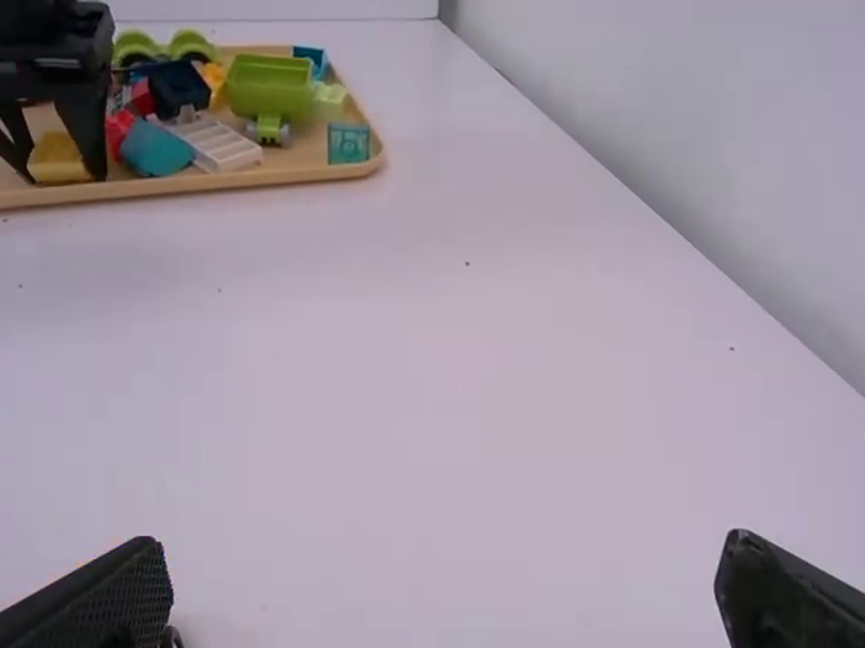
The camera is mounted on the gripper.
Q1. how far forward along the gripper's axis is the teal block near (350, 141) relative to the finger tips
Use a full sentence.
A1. Along the gripper's pointing direction, the teal block near (350, 141) lies ahead of the fingertips by 40.6 cm.

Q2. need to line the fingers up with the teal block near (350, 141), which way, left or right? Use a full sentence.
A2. Horizontally, the teal block near (350, 141) is offset from the gripper to the left.

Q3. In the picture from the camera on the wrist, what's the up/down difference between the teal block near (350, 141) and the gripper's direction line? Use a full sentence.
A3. Viewed through the wrist-mounted camera, the teal block near (350, 141) is displaced vertically from the gripper's boresight by 2.9 cm up.

